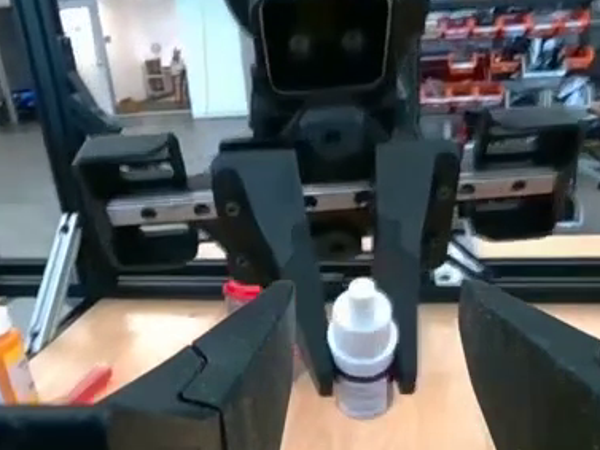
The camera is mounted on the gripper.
Please tell me whether the point at (376, 431) or the point at (535, 258) is farther from the camera. -> the point at (535, 258)
Tell me the distance from the camera to the point at (546, 267). -> 21.7 inches
Say which is more distant from the camera: the point at (284, 388) or the point at (244, 446). -> the point at (284, 388)
Estimate depth: the point at (72, 140). -> 22.0 inches
Can you tell if the point at (83, 287) is more than 9.8 inches away from the camera? -> yes
Please determine how far apart the point at (546, 267) and the point at (376, 431) are. -> 11.7 inches
